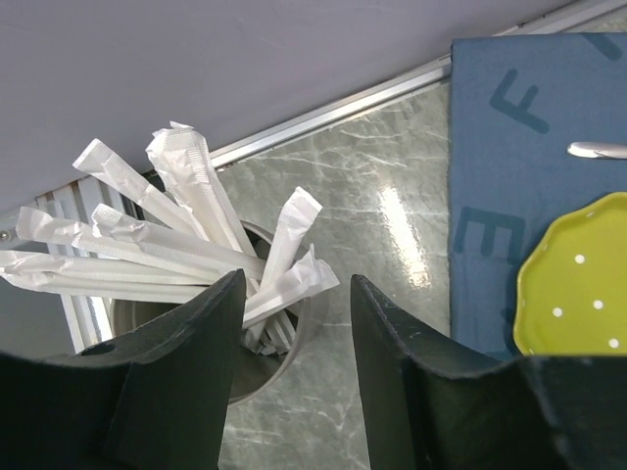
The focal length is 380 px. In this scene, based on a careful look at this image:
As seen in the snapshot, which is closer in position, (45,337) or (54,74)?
(54,74)

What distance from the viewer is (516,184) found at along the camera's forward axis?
0.333 meters

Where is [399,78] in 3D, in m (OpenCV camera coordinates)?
(0.084, -0.153, 0.369)

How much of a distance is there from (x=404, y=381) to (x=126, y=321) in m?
0.188

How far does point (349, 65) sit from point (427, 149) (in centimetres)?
10.5

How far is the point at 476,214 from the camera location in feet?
1.100

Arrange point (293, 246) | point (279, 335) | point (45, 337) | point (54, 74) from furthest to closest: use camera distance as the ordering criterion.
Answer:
point (45, 337)
point (279, 335)
point (54, 74)
point (293, 246)

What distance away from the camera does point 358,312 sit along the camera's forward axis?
0.423 ft

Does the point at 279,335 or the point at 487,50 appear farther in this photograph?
the point at 487,50

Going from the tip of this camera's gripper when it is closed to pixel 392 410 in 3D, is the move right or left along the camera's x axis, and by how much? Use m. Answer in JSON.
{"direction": "right", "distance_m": 0.022}

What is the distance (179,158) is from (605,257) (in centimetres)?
33.9

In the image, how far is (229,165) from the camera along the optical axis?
0.378m

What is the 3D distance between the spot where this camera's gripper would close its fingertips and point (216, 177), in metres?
0.060

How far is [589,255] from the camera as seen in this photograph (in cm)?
31.5

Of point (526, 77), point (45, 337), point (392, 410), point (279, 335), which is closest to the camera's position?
point (392, 410)

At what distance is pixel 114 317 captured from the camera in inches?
8.03

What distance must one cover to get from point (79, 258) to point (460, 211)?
11.40 inches

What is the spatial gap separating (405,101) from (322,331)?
0.742 feet

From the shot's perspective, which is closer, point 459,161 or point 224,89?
point 224,89

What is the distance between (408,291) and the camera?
340mm

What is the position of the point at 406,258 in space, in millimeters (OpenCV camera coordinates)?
(84, 19, 343)

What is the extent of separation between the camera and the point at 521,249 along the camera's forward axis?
0.327m

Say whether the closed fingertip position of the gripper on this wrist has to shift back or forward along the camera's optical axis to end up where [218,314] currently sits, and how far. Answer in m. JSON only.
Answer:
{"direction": "back", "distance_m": 0.040}

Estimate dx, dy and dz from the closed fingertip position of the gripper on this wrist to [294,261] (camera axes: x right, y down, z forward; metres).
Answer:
(-0.003, -0.005, 0.046)

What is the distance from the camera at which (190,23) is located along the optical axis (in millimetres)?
233

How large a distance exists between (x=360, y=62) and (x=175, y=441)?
344 mm

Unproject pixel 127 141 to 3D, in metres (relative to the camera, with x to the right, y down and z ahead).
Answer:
(-0.165, -0.086, 0.341)
